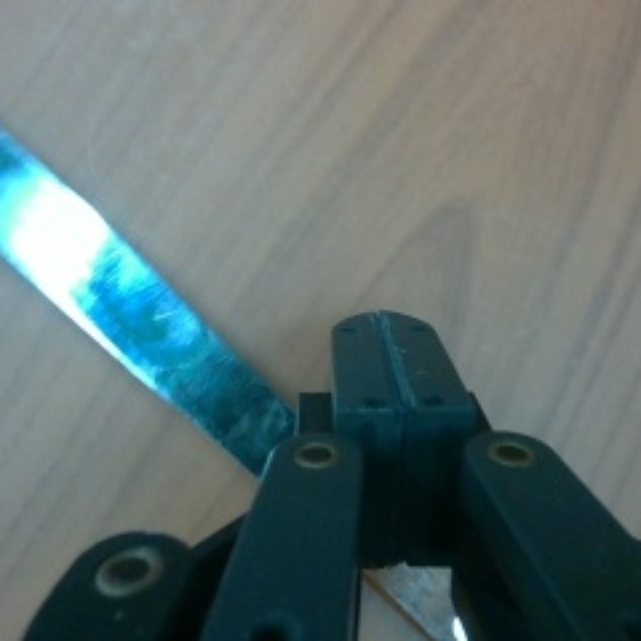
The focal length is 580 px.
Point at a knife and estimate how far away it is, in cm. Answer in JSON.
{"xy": [81, 273], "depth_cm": 11.0}
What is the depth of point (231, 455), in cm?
11.3
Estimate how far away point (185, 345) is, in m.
0.113
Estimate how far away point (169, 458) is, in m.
0.111
